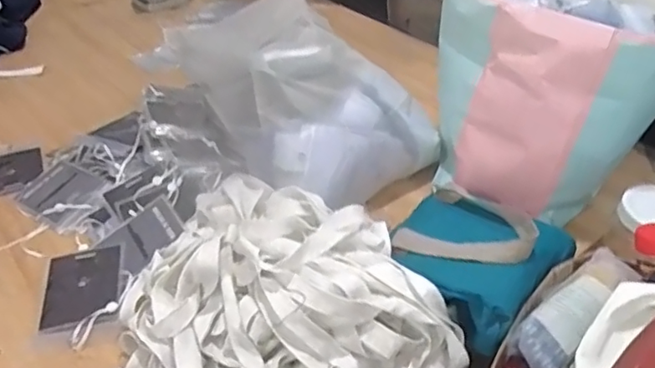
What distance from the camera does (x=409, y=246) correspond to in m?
0.585

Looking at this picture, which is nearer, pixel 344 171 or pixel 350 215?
pixel 350 215

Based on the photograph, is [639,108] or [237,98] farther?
[237,98]

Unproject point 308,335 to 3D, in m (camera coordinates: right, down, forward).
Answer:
(-0.017, 0.132, 0.491)

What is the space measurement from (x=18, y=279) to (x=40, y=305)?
0.195ft

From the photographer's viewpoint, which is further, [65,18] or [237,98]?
[65,18]

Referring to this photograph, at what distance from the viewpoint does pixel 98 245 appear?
0.684m

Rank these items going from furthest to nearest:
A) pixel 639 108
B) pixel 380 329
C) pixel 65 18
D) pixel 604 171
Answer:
pixel 65 18 → pixel 604 171 → pixel 639 108 → pixel 380 329

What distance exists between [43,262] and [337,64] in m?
0.422

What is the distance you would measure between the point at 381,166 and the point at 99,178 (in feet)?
1.225

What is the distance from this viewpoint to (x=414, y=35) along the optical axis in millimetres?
1260

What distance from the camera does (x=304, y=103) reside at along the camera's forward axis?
70.3cm

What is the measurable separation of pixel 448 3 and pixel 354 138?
0.207 meters

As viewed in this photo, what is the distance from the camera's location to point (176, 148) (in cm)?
77.1

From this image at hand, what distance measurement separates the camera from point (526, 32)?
602 millimetres

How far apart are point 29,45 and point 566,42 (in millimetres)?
999

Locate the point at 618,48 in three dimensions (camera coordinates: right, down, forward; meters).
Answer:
(0.298, -0.138, 0.580)

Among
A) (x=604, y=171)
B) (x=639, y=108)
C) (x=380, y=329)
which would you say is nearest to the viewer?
(x=380, y=329)

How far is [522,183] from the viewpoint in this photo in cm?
66.9

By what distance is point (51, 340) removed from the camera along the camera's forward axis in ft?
1.930

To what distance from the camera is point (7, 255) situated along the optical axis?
2.264 feet

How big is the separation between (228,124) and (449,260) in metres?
0.347

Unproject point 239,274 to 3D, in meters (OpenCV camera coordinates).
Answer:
(-0.082, 0.085, 0.535)
